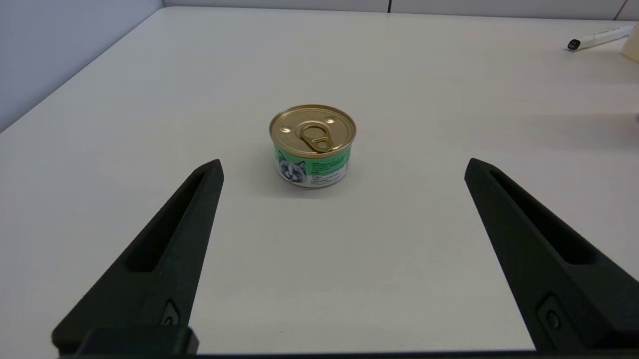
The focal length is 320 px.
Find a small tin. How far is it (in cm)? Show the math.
Location: (311, 128)
Opposite edges: (274, 146), (350, 146)
Size in pixels = 350 − 274 = 76 px
Real size ≈ 5.4 cm
Distance from the camera = focal length × real size / size in pixels = 320 × 5.4 / 76 = 22.7 cm
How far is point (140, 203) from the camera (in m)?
0.23
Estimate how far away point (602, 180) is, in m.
0.26
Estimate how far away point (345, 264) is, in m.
0.20
